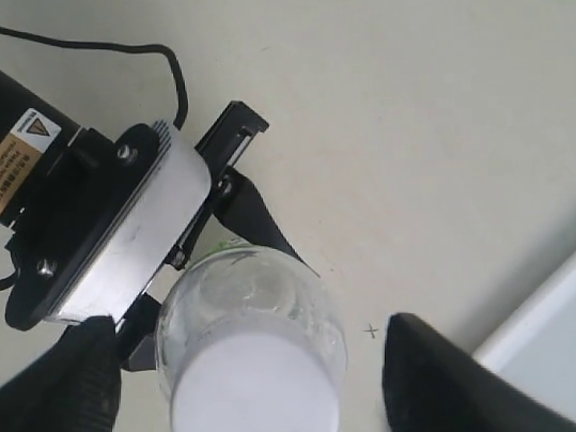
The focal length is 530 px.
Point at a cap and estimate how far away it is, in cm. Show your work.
Location: (254, 401)
Opposite edges: (171, 403), (338, 403)
Apparent size = 338 − 171 = 167 px
True size ≈ 3.8 cm
Depth = focal length × true size ÷ apparent size = 530 × 3.8 ÷ 167 = 12.1 cm
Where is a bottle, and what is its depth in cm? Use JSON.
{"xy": [252, 345], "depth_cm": 12.2}
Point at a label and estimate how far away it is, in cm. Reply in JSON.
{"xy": [10, 164], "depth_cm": 20.7}
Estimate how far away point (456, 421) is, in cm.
8.4
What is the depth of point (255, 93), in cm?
36.1
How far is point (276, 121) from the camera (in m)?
0.357
